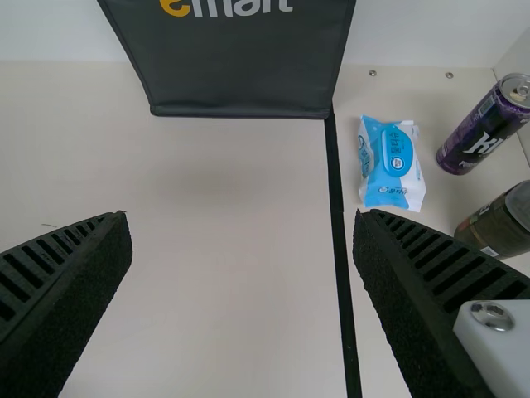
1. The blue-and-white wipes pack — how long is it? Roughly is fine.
121 millimeters
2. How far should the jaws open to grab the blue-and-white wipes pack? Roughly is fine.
79 millimeters
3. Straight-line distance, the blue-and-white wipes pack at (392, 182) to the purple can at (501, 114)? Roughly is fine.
147 millimeters
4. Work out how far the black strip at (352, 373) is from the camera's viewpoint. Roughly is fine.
385 millimeters
